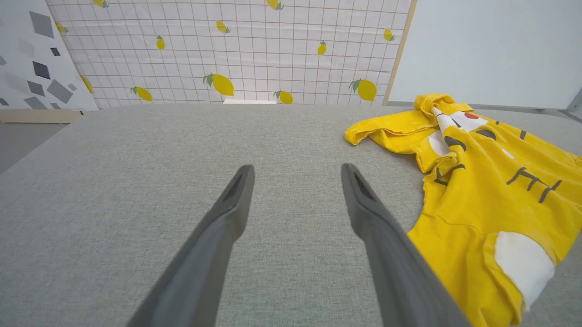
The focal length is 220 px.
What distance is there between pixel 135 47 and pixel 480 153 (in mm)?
1037

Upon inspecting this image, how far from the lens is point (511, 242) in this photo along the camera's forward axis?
167 mm

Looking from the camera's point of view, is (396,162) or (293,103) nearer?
(396,162)

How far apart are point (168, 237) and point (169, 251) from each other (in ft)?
0.047

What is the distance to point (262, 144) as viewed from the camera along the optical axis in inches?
11.84

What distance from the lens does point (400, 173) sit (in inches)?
10.28

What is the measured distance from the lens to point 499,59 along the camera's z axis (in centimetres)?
99.7

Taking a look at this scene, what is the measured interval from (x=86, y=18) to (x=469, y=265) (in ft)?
3.804

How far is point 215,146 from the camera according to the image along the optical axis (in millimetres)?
296

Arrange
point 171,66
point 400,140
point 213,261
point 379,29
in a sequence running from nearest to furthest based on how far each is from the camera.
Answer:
point 213,261, point 400,140, point 379,29, point 171,66

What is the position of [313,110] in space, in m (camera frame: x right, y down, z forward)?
(0.043, -0.084, 0.405)

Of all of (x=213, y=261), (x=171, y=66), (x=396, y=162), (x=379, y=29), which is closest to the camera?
(x=213, y=261)

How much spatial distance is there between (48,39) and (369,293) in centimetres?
123.7

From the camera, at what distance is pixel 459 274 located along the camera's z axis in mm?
167

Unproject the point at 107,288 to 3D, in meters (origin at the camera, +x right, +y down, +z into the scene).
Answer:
(-0.137, 0.100, 0.161)

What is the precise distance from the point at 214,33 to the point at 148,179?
70.8 cm

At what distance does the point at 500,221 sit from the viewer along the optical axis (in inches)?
7.54

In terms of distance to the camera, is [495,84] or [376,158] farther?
[495,84]

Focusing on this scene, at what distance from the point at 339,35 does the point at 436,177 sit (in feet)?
2.317

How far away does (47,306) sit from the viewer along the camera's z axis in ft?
0.491

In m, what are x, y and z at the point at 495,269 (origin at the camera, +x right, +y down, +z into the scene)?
(0.146, 0.080, 0.149)

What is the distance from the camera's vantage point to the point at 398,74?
3.406 ft

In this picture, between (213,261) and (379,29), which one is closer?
(213,261)
